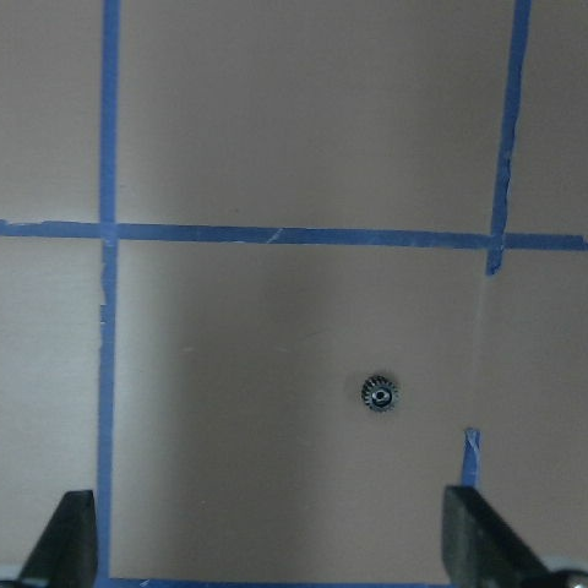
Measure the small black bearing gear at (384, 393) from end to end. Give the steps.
Actual size ~ 2.4 cm
Opposite edges: (361, 393), (398, 393)
Size in the image = 398 - 361 = 37 px
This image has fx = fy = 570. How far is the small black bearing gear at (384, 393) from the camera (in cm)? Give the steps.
Depth = focal length * actual size / size in the image = 570 * 2.4 / 37 = 37.0 cm
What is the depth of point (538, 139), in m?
0.348
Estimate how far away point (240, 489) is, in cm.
37.8
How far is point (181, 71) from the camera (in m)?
0.341
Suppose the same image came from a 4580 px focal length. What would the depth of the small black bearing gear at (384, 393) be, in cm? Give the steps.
Depth = focal length * actual size / size in the image = 4580 * 2.4 / 37 = 297.1 cm
